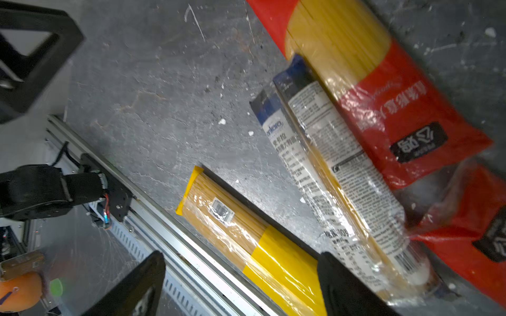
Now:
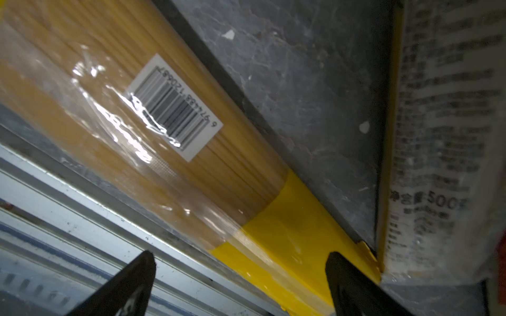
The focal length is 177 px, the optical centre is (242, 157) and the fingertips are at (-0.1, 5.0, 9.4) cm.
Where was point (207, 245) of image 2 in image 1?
[241, 268]
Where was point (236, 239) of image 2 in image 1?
[249, 262]
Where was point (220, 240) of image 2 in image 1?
[244, 264]
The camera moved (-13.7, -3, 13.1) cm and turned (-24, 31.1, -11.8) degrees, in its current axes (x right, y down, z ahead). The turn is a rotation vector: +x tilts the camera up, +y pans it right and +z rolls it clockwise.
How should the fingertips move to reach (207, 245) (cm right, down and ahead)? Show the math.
Match in image 1: (241, 268)
Lens distortion: small
Without the rotation = (241, 268) rotated by (24, -31.1, 11.8) degrees = (125, 179)
Shift in x = 125 - 207 = -82 px
Pixels from centre = 125 - 242 = -117 px
Depth = (focal length * move right - pixels from centre * move ahead) / shift = (177 * (-13.7) - (-117) * 13.1) / (-82) = (-2424.9 - (-1532.7)) / (-82) = -892.2 / (-82) = 10.9 cm
Right of the camera ≈ -2.1 cm
Down from the camera ≈ 5.0 cm
From the fingertips = (right, down, depth) - fingertips = (-2.1, 5.0, 10.9) - (-0.1, 5.0, 9.4) = (-2.0, 0.0, 1.5) cm
Is that point where the fingertips would close? maybe
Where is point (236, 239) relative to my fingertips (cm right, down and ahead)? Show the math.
Match in image 1: (249, 262)
Lens distortion: small
Without the rotation = (249, 262) rotated by (24, -31.1, 11.8) degrees = (135, 174)
Shift in x = 135 - 236 = -101 px
Pixels from centre = 135 - 242 = -107 px
Depth = (focal length * move right - pixels from centre * move ahead) / shift = (177 * (-13.7) - (-107) * 13.1) / (-101) = (-2424.9 - (-1401.7)) / (-101) = -1023.2 / (-101) = 10.1 cm
Right of the camera ≈ -0.3 cm
Down from the camera ≈ 4.3 cm
From the fingertips = (right, down, depth) - fingertips = (-0.3, 4.3, 10.1) - (-0.1, 5.0, 9.4) = (-0.2, -0.7, 0.7) cm
Is that point where the fingertips would close? maybe
